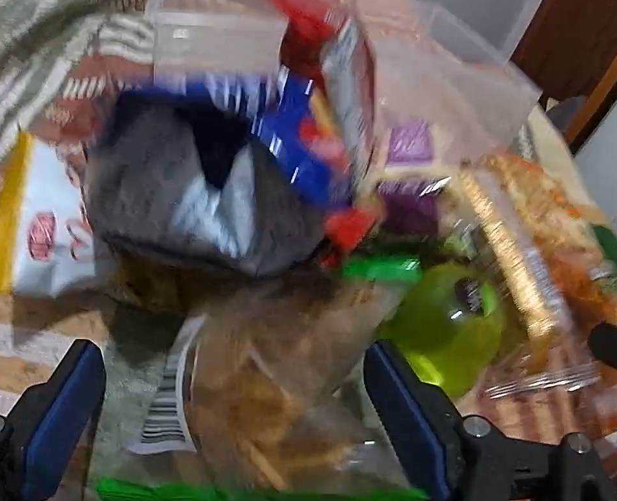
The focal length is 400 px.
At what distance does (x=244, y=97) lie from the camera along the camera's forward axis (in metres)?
0.086

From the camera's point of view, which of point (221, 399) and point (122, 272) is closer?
point (221, 399)

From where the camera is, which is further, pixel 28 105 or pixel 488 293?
pixel 28 105

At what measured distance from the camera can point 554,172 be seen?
357 millimetres

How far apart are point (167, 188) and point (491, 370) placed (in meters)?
0.145

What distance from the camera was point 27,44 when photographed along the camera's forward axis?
0.212m

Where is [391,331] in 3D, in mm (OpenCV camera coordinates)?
(30, 29, 138)

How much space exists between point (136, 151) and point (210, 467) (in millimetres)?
73

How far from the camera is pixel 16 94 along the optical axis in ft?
0.652

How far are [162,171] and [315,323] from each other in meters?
0.054

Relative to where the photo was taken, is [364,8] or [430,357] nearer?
[430,357]

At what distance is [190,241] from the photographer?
0.308ft

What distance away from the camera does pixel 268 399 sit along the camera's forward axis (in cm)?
8.6

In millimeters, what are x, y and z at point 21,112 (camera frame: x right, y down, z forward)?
(-176, -88, 190)

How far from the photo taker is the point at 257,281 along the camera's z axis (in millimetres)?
106

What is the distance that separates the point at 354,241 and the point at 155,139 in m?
0.049

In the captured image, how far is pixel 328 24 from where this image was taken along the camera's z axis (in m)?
0.117

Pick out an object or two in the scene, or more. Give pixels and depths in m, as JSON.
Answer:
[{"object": "green bottle", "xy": [454, 333], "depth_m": 0.125}, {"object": "grey-blue bag", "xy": [196, 197], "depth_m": 0.089}, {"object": "red pack", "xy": [332, 42], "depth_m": 0.117}]
